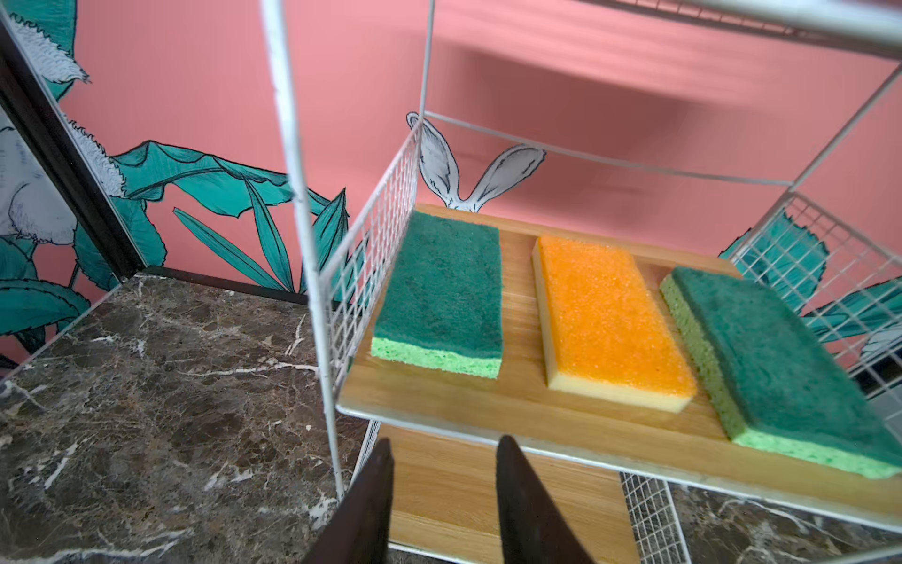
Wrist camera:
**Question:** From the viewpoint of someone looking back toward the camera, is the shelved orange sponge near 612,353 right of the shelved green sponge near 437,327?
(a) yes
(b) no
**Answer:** (b)

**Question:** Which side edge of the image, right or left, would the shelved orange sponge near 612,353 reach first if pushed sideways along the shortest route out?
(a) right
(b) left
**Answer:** (a)

